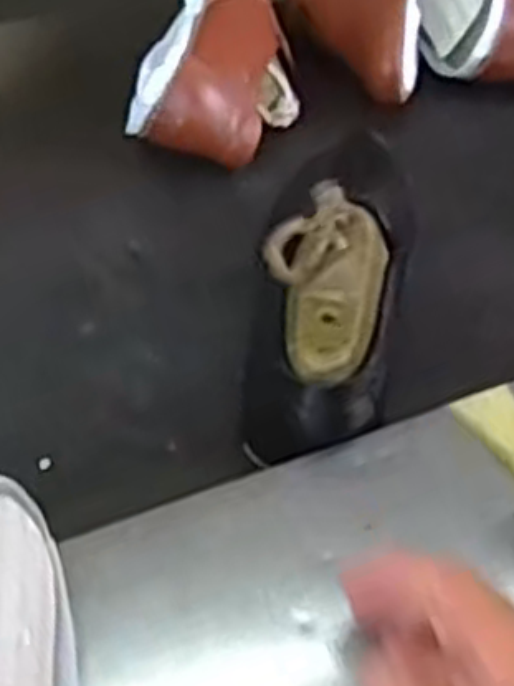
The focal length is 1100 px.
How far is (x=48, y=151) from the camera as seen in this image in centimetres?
82.1

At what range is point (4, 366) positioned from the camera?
0.65m

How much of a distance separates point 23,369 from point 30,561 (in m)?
0.23

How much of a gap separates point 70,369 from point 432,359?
0.23m

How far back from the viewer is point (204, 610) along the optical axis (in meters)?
0.48

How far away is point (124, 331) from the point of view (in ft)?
2.22

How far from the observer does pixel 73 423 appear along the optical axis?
620mm

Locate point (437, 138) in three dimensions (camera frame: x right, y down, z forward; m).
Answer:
(0.139, -0.159, 0.879)

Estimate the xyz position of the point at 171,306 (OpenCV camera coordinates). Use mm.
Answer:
(-55, -23, 702)

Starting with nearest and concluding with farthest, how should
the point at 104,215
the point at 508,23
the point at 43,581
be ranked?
the point at 43,581, the point at 104,215, the point at 508,23

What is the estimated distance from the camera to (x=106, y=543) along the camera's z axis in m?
0.50

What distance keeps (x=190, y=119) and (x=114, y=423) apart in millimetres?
267

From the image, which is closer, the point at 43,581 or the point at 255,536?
the point at 43,581

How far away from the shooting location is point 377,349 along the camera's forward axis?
58.3 centimetres

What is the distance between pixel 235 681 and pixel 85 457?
0.19 meters

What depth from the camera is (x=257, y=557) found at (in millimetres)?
500

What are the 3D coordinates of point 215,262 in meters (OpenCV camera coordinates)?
(-0.028, -0.054, 0.740)

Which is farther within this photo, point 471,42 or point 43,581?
point 471,42

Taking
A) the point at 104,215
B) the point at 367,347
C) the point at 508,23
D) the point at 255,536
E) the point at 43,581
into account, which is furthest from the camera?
the point at 508,23

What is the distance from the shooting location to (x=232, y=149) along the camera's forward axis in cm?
79.9

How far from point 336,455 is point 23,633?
204mm

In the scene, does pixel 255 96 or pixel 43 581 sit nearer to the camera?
pixel 43 581

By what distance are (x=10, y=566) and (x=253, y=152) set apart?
45.5 cm
